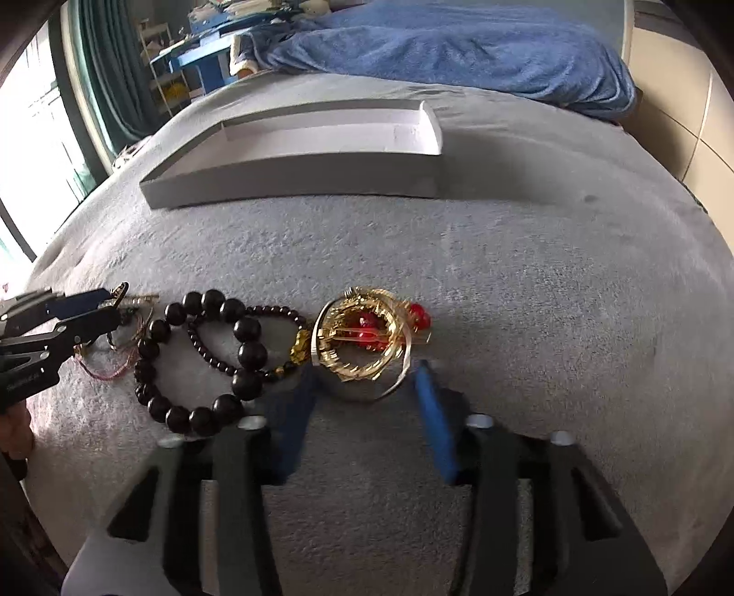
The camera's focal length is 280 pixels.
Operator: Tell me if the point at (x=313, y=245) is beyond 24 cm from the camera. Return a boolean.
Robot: False
